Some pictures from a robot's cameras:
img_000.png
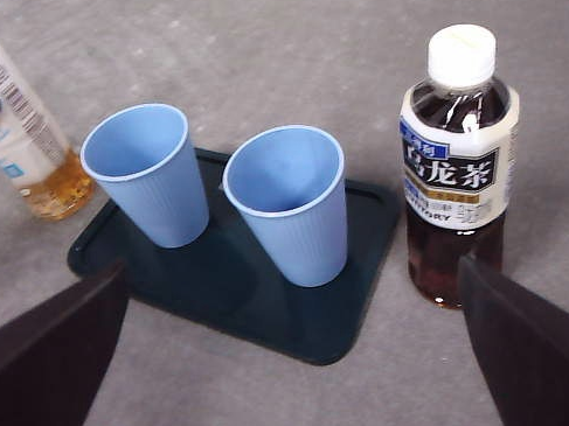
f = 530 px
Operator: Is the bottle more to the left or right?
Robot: right
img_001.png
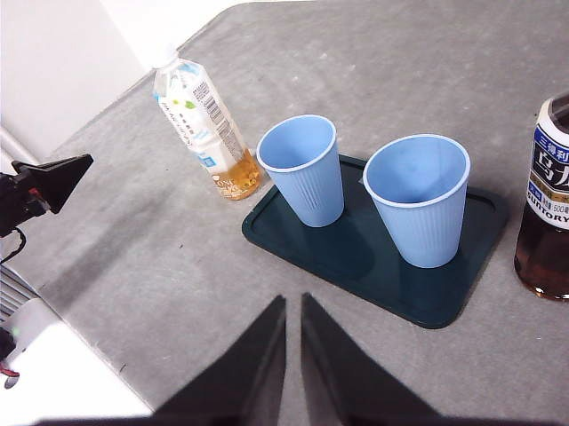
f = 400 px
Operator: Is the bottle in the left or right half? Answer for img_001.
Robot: right
